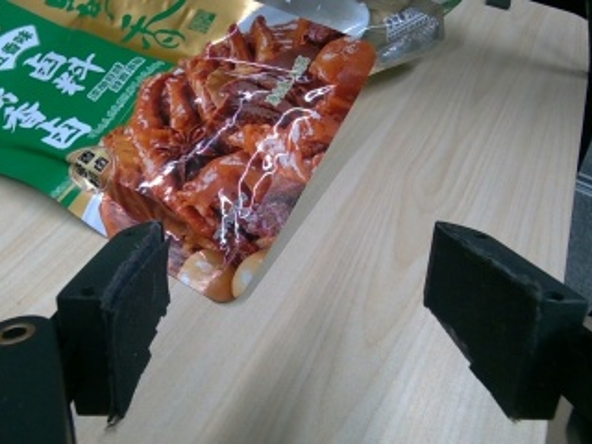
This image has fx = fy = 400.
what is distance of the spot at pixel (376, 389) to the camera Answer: 151mm.
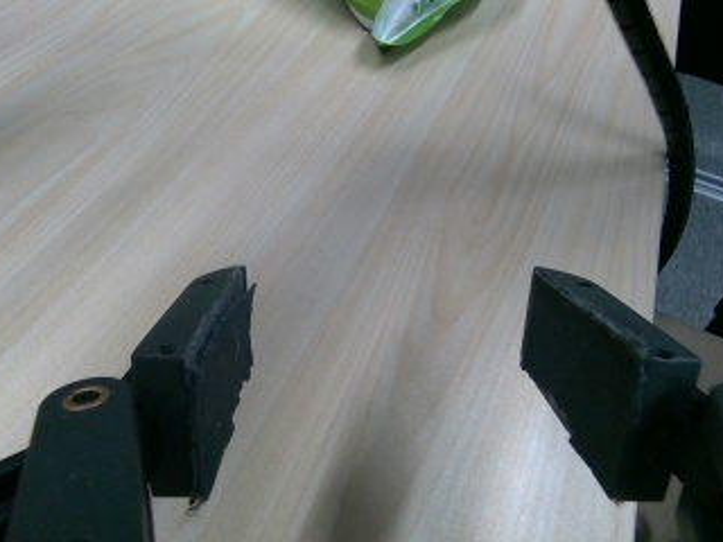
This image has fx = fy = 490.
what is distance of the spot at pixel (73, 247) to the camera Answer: 171mm.
